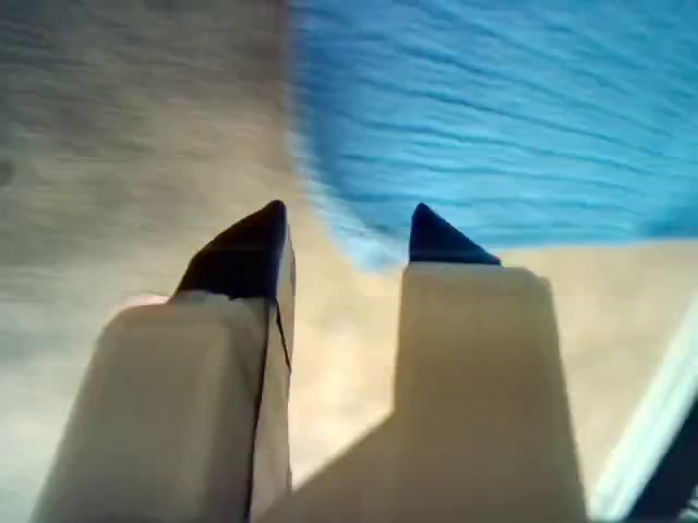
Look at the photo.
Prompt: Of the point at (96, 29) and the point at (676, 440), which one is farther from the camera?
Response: point at (676, 440)

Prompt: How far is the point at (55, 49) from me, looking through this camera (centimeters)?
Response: 7.8

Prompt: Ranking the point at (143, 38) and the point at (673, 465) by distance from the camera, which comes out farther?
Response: point at (673, 465)

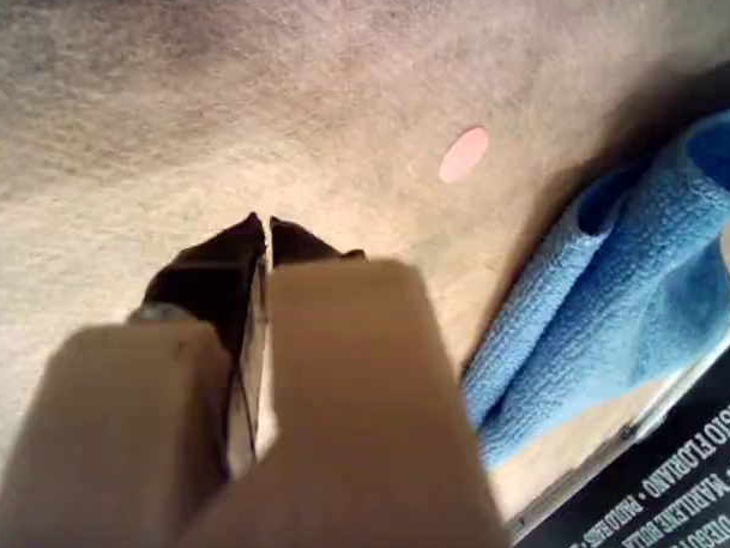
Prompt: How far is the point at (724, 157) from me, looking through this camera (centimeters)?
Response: 14.3

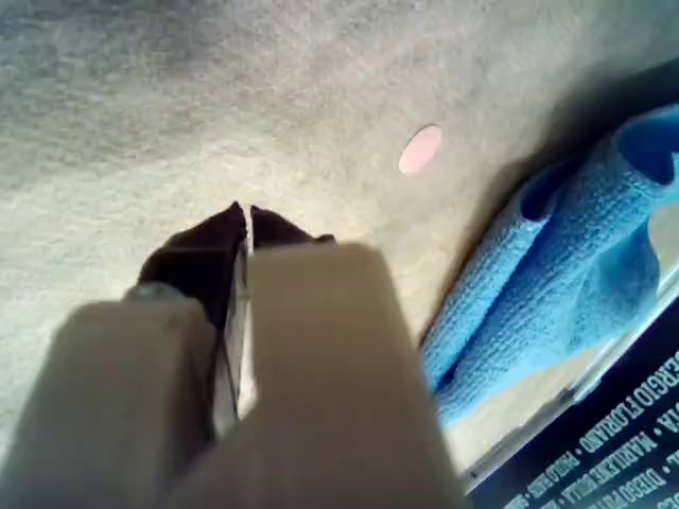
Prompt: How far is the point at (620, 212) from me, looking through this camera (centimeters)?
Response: 13.4

